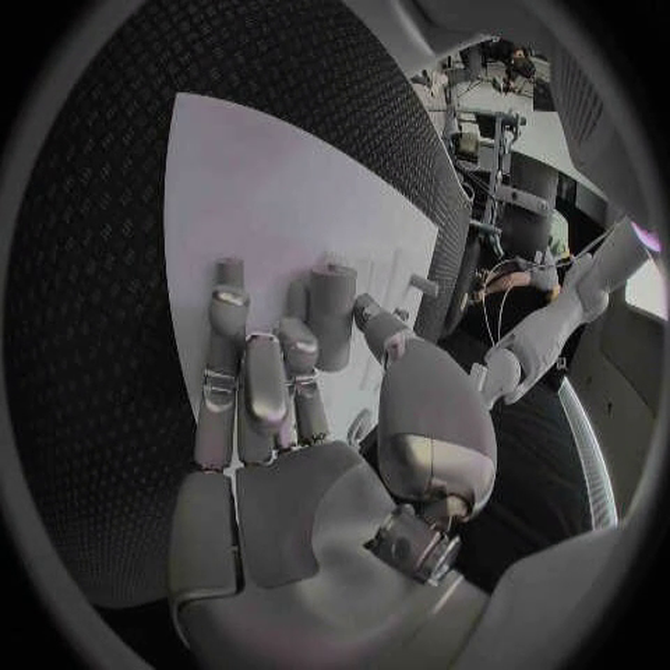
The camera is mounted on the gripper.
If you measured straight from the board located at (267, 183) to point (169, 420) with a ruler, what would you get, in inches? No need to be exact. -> approximately 6 inches
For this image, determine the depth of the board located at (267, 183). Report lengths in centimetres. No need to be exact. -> approximately 10 centimetres
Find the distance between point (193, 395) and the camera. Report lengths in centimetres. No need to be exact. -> approximately 10 centimetres
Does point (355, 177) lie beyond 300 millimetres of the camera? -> no
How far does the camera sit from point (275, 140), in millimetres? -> approximately 88 millimetres
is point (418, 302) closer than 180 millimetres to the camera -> no
